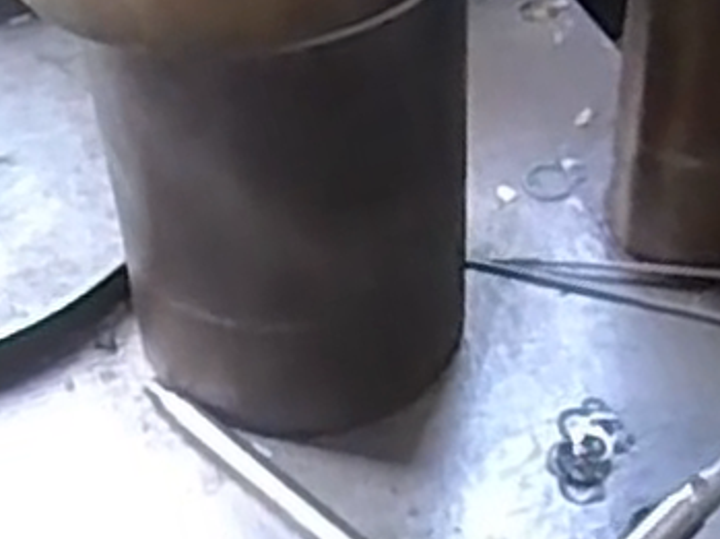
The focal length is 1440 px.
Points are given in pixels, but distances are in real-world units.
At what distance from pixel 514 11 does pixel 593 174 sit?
0.128 meters

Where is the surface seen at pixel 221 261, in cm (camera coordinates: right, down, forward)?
(-4.7, -0.3, 48.9)

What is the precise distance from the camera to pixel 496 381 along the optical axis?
0.565 meters

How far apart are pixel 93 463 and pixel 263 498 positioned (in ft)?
0.227

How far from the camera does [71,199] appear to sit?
2.028ft

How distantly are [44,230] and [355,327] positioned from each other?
16.3 centimetres

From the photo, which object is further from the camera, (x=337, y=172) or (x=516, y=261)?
(x=516, y=261)

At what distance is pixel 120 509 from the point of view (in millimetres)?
532

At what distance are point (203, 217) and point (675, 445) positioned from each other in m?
0.195

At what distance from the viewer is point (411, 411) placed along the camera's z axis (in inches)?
22.02

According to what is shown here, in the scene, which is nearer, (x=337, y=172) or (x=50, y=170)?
(x=337, y=172)

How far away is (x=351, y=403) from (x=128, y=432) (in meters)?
0.086

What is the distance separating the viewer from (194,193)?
0.470m

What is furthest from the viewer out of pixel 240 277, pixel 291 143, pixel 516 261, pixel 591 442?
pixel 516 261

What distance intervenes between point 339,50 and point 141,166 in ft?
0.303

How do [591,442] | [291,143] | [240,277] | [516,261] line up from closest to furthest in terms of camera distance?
[291,143] → [240,277] → [591,442] → [516,261]

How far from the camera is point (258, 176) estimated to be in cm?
45.3

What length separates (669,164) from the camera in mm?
566

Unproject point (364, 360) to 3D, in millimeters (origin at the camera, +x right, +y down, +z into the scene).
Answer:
(1, 33, 533)

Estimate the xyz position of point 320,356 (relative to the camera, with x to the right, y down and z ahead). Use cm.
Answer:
(-1.4, 3.1, 52.2)

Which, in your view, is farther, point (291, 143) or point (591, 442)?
point (591, 442)

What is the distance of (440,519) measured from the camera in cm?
52.2

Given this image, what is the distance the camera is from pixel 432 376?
22.28 inches
